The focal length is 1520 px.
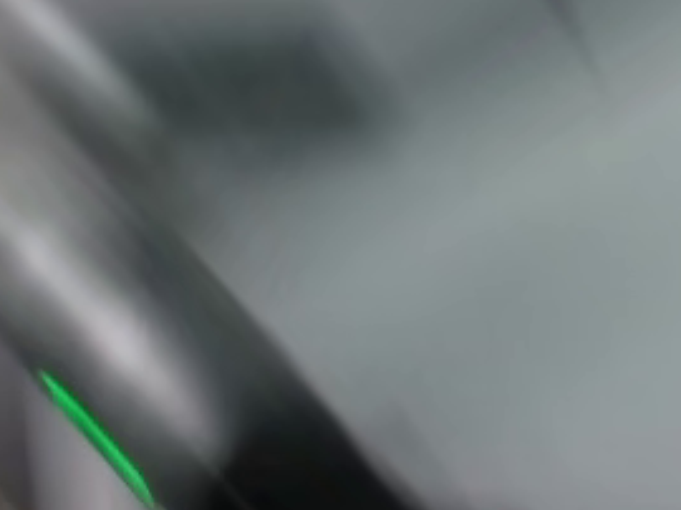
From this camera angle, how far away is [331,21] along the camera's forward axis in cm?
82.1

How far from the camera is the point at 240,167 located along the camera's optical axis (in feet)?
2.61

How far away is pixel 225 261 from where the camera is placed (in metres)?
0.74

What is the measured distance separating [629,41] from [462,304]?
165mm

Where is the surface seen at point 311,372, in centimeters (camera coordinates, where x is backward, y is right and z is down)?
(-65.9, -1.2, 5.0)

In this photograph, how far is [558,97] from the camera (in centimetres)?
71.2

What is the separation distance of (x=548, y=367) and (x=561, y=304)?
3.3cm

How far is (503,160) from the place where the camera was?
2.296ft

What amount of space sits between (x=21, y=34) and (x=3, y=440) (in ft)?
0.75

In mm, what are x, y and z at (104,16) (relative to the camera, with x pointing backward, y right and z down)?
(-787, -120, -122)

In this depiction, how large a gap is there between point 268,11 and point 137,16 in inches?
2.69

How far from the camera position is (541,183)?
2.219 ft

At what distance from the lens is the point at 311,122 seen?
79.4cm

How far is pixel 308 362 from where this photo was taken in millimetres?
665

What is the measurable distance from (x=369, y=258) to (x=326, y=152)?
0.304ft

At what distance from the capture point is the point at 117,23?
2.596ft

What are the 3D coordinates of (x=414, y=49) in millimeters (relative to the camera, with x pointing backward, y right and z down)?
(-800, 39, -108)
